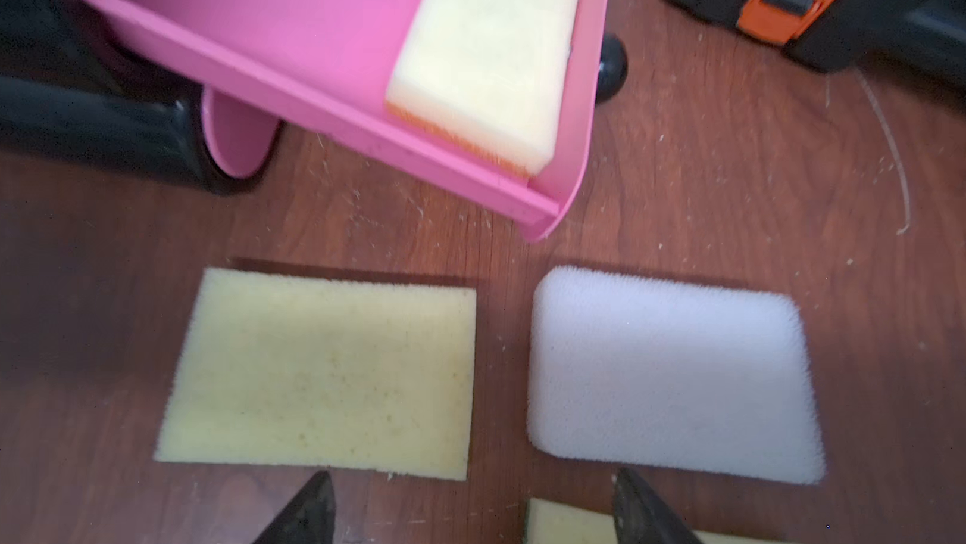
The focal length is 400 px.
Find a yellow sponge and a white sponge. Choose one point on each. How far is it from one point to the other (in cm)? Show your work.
Yellow sponge: pixel (322, 370), depth ≈ 16.5 cm
White sponge: pixel (667, 370), depth ≈ 17.1 cm
Difference across the image ≈ 14.5 cm
Depth difference = 17.1 - 16.5 = 0.6 cm
Straight-line distance = √(difference across the image² + depth difference²) = √(14.5² + 0.6²) = 14.5 cm
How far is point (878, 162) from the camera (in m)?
0.253
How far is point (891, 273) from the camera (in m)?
0.229
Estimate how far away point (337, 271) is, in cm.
19.7
